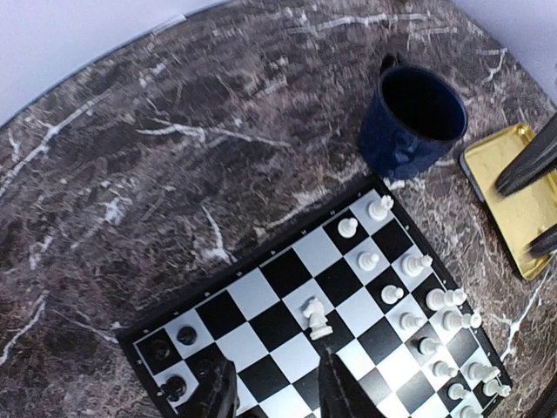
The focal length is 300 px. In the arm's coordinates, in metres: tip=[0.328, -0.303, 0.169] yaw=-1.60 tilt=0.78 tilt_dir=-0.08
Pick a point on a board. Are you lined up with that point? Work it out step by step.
Board: at (246, 317)
Going straight down, the gripper lands at: (268, 339)
Gap right in the picture: about -0.018 m
Gap up in the picture: about 0.018 m
Picture right, in the arm's axes = (cos(yaw), sin(yaw)) = (cos(-1.60), sin(-1.60)) = (-0.029, -1.000)
Picture up, in the arm's axes = (-sin(yaw), cos(yaw)) = (1.000, -0.029)
Move = gap right * picture right + gap up * picture up = -0.018 * (-0.029, -1.000) + 0.018 * (1.000, -0.029) = (0.019, 0.017) m
Target = tip + move = (0.328, -0.303) + (0.019, 0.017) = (0.347, -0.286) m
Distance to move = sqrt(0.019^2 + 0.017^2) = 0.025 m
Lined up (within 0.02 m)? 0.025 >= 0.02, so no
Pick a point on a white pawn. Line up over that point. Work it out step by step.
White pawn: at (378, 209)
Going straight down, the gripper lands at: (268, 339)
Gap right in the picture: about 0.098 m
Gap up in the picture: about 0.107 m
Picture right, in the arm's axes = (cos(yaw), sin(yaw)) = (cos(-1.60), sin(-1.60)) = (-0.029, -1.000)
Picture up, in the arm's axes = (-sin(yaw), cos(yaw)) = (1.000, -0.029)
Move = gap right * picture right + gap up * picture up = 0.098 * (-0.029, -1.000) + 0.107 * (1.000, -0.029) = (0.104, -0.101) m
Target = tip + move = (0.328, -0.303) + (0.104, -0.101) = (0.432, -0.404) m
Distance to move = sqrt(0.104^2 + (-0.101)^2) = 0.145 m
Lined up already (within 0.02 m)? 0.145 >= 0.02, so no
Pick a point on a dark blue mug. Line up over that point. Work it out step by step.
Dark blue mug: at (416, 117)
Going straight down, the gripper lands at: (268, 339)
Gap right in the picture: about 0.161 m
Gap up in the picture: about 0.211 m
Picture right, in the arm's axes = (cos(yaw), sin(yaw)) = (cos(-1.60), sin(-1.60)) = (-0.029, -1.000)
Picture up, in the arm's axes = (-sin(yaw), cos(yaw)) = (1.000, -0.029)
Move = gap right * picture right + gap up * picture up = 0.161 * (-0.029, -1.000) + 0.211 * (1.000, -0.029) = (0.206, -0.167) m
Target = tip + move = (0.328, -0.303) + (0.206, -0.167) = (0.534, -0.470) m
Distance to move = sqrt(0.206^2 + (-0.167)^2) = 0.265 m
Lined up already (within 0.02 m)? 0.265 >= 0.02, so no
